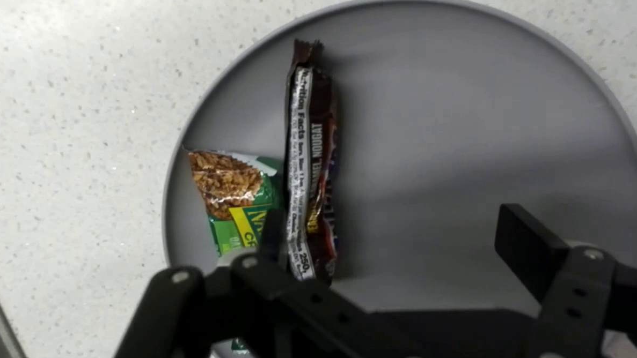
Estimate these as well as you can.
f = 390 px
Question: Is the grey plate at (481, 111) more distant from the camera than 31 centimeters? Return a boolean.
Answer: false

Question: Range to the caramel-nougat bar at (313, 160)? Report lengths in centimeters. No need to be exact.
Answer: The camera is separated from the caramel-nougat bar at (313, 160) by 20 centimeters.

Question: The grey plate at (481, 111) is how far from the spot at pixel (31, 311)? Report lengths in centimeters. No need to be exact.
Answer: Measured point to point, the spot at pixel (31, 311) and the grey plate at (481, 111) are 33 centimeters apart.

